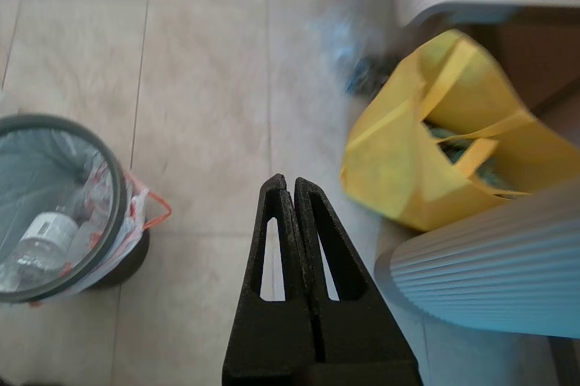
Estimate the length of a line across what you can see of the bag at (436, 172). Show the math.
Actual span ≈ 28.5 cm
Edge pixels: (389, 217), (517, 96)
Span in pixels = sqrt((517 - 389)^2 + (217 - 96)^2) = 176 px
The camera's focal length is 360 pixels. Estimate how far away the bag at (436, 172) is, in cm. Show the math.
Depth = focal length * actual span / span in pixels = 360 * 28.5 / 176 = 58.3 cm
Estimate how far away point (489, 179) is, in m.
0.591
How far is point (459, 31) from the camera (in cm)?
50.4
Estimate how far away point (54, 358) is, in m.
0.681
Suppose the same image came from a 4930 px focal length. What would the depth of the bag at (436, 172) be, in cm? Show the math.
Depth = focal length * actual span / span in pixels = 4930 * 28.5 / 176 = 798.3 cm
